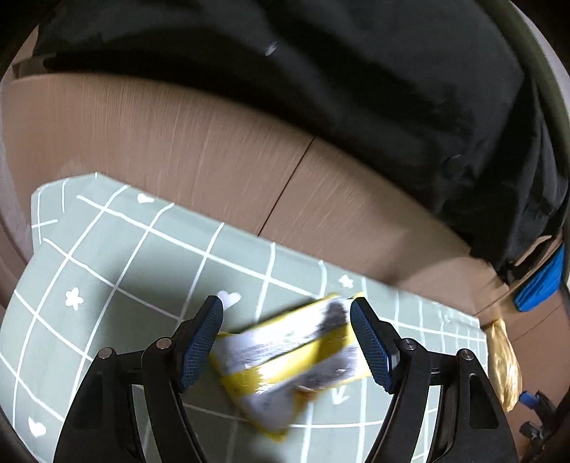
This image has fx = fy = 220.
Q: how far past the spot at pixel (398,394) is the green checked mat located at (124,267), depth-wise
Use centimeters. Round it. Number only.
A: 6
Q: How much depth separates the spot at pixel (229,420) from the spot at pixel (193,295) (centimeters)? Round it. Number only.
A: 4
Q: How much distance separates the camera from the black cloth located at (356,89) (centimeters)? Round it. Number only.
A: 9
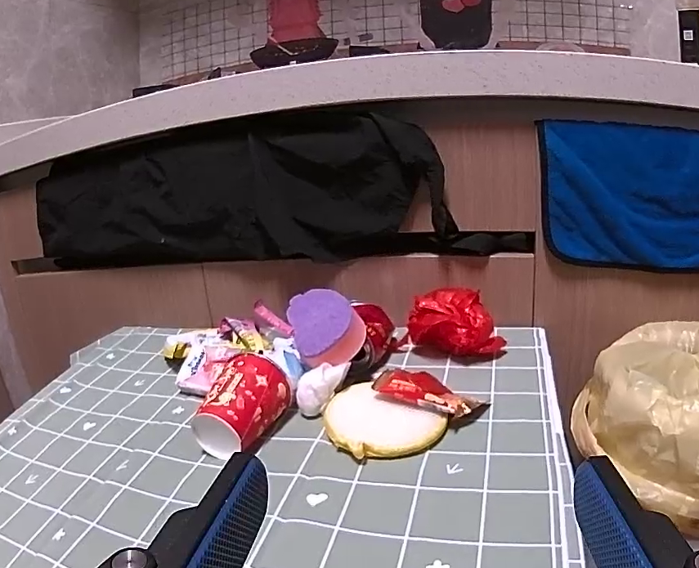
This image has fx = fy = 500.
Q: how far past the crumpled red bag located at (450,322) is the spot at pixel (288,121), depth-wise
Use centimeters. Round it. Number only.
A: 8
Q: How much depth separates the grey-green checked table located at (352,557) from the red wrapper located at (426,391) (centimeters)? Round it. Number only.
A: 14
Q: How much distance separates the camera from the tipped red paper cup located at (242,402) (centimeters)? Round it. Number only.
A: 40
